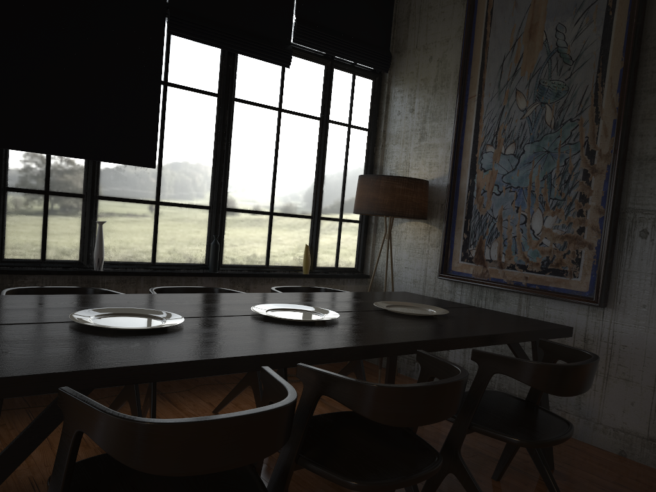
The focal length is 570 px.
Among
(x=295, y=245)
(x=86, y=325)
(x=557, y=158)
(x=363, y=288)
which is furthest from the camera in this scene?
(x=363, y=288)

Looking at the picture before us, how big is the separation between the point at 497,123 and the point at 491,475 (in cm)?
308

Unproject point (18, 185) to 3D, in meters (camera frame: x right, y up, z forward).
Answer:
(-2.36, 0.60, 4.32)

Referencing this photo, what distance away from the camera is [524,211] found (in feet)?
16.3

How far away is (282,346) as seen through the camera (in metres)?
2.55

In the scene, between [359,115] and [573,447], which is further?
[359,115]

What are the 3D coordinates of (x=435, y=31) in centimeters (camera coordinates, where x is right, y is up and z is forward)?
(112, 241, 588)

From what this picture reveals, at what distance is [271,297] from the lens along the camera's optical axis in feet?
13.2

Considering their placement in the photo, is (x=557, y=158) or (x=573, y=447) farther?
(x=557, y=158)

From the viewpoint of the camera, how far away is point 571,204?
462 centimetres

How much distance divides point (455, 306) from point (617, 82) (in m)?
2.11

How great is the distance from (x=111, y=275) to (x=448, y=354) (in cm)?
324

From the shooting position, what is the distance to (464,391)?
2387mm

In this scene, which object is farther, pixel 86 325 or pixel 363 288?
pixel 363 288

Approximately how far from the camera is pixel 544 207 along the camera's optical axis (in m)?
4.80

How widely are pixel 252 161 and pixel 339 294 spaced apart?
1802 millimetres

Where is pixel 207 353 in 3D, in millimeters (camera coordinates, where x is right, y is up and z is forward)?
(-487, -361, 2301)

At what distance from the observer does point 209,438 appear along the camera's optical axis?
5.32 ft

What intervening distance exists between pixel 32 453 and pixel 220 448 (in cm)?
243

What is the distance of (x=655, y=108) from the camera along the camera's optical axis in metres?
4.19

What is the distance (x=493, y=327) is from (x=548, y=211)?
1665mm

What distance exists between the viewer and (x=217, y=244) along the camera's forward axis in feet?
17.3

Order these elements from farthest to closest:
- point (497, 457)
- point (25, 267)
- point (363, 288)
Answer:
point (363, 288) > point (25, 267) > point (497, 457)
